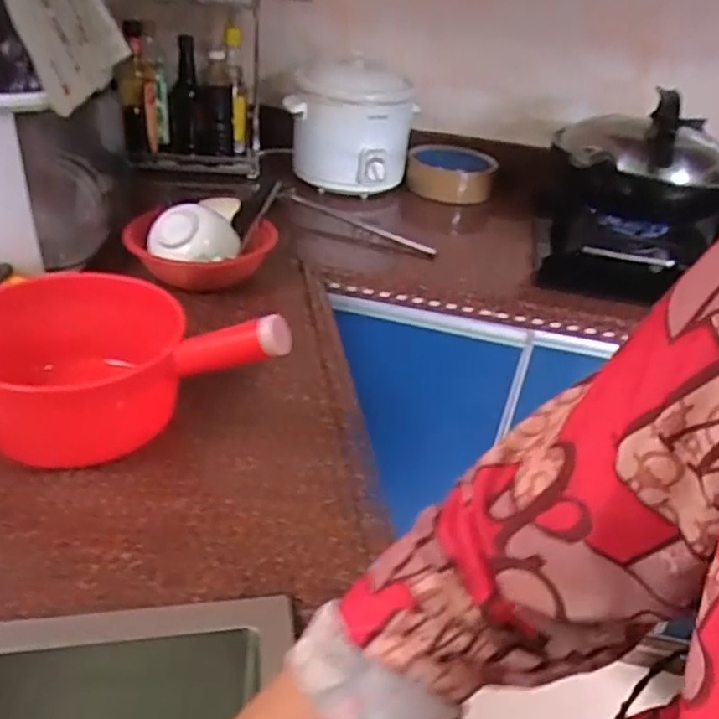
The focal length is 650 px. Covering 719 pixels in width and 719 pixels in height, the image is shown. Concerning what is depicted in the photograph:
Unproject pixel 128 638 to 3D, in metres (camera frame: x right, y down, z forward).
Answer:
(-0.165, 0.200, 0.467)

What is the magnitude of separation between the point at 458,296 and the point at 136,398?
0.502 metres

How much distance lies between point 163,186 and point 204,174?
0.259ft

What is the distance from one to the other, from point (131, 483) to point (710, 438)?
50.2 centimetres

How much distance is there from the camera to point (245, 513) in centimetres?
57.6

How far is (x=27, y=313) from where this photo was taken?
636 mm

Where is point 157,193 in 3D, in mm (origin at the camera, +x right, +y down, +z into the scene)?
(-381, -313, 1235)

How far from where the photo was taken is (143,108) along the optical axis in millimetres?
1151

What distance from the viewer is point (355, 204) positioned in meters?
1.268

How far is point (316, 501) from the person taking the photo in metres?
0.596

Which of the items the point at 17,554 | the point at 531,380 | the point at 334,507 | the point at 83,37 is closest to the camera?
the point at 17,554

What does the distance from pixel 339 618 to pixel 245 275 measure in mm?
594

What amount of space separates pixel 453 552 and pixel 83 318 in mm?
482

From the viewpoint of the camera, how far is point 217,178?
1232mm

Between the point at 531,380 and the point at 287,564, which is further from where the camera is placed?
the point at 531,380

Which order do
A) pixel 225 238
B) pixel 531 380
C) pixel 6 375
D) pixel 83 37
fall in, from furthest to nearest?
pixel 531 380
pixel 225 238
pixel 83 37
pixel 6 375

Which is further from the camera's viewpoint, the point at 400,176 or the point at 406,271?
the point at 400,176

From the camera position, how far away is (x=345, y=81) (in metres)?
1.054

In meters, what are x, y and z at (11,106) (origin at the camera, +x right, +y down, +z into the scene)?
(-0.364, -0.264, 0.682)

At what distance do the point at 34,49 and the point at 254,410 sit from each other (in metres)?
0.428

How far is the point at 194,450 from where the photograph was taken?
0.633 m

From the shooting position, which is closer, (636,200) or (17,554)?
(17,554)

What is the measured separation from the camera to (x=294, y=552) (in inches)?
21.47
